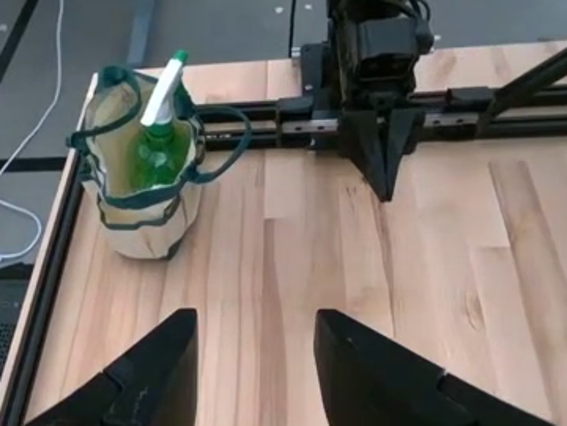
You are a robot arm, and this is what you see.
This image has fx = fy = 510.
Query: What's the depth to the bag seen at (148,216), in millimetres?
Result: 525mm
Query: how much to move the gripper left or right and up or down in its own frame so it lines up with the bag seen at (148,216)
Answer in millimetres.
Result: 78mm left / 94mm down
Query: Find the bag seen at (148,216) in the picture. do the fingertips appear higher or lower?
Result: lower
